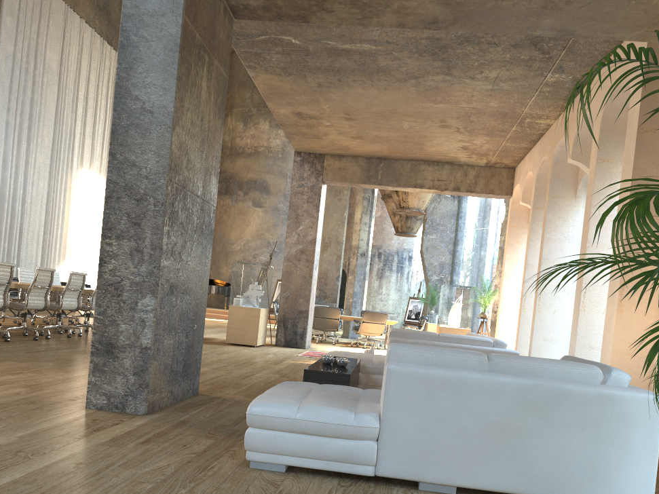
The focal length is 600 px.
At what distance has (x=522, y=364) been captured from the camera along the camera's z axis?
2993 millimetres

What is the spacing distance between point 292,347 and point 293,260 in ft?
5.63

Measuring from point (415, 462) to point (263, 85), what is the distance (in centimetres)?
678

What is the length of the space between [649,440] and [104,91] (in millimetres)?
20577

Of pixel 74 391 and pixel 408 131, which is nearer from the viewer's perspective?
pixel 74 391

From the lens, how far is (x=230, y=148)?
26690mm

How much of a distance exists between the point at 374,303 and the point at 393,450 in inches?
871

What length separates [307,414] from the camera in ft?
9.65

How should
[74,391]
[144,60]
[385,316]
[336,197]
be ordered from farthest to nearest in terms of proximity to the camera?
[336,197], [385,316], [74,391], [144,60]

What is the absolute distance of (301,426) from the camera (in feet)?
9.63

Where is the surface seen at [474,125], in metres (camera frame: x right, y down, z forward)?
(2.21, -1.83, 9.40)

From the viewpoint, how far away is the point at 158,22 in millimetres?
4302

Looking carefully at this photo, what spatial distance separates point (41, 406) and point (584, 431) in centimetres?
341

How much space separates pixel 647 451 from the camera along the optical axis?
2.77 metres

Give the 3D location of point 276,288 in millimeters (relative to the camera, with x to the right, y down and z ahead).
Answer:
(-1548, 1205, 17437)

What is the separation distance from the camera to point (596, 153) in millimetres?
6695

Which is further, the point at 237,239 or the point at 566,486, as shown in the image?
the point at 237,239

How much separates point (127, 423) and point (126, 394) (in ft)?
1.21

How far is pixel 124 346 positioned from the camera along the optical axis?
13.4 feet

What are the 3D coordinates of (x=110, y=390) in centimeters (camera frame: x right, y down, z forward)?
(-152, 99, 406)

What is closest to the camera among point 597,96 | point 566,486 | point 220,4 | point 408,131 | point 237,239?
point 566,486

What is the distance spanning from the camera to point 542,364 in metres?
2.99

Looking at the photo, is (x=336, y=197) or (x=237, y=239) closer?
(x=336, y=197)
